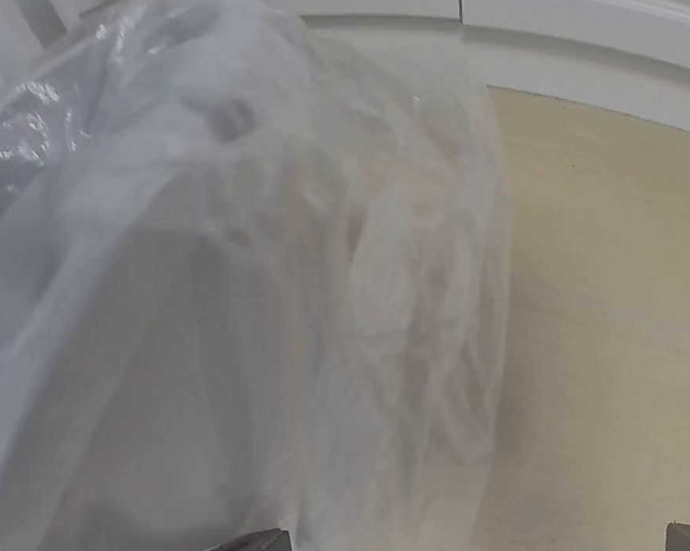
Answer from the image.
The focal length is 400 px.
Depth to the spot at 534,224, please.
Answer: Roughly 12.8in from the viewpoint.
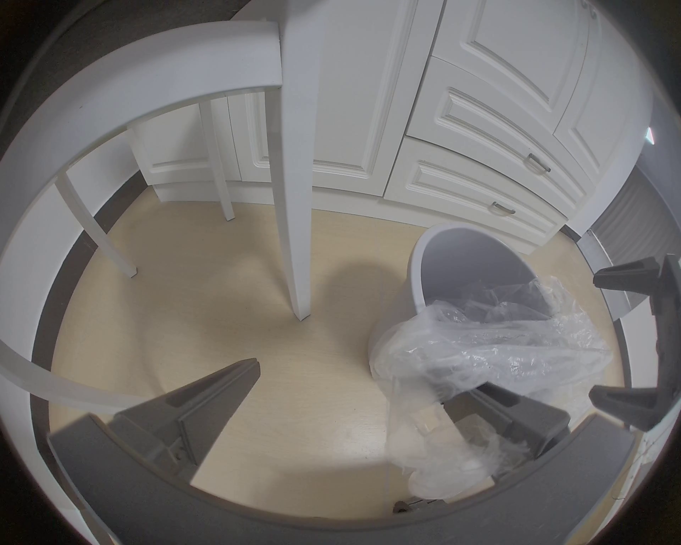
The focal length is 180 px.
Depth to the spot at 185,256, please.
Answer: Roughly 15.3in from the viewpoint.
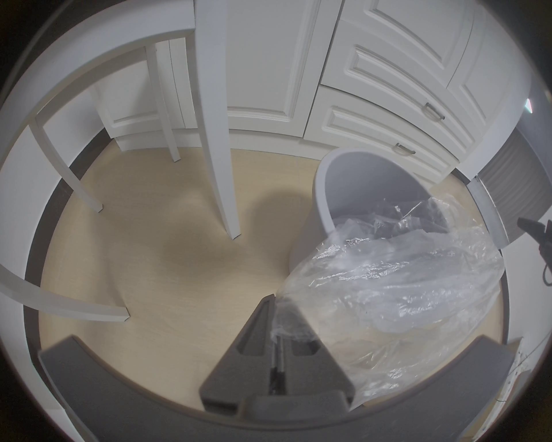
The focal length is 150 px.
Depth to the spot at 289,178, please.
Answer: Roughly 18.4in from the viewpoint.
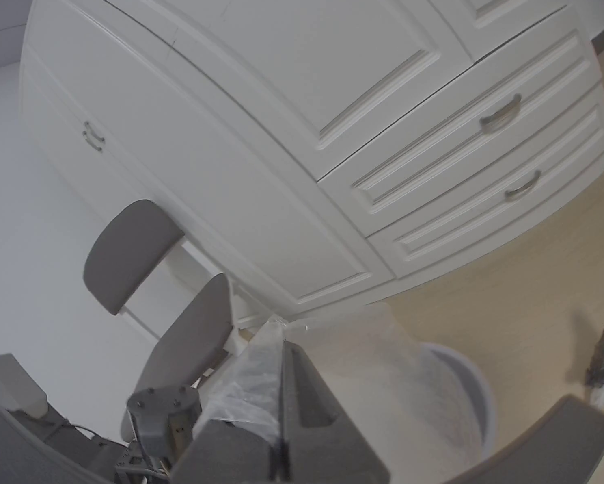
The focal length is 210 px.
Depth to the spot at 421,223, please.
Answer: Roughly 18.2in from the viewpoint.
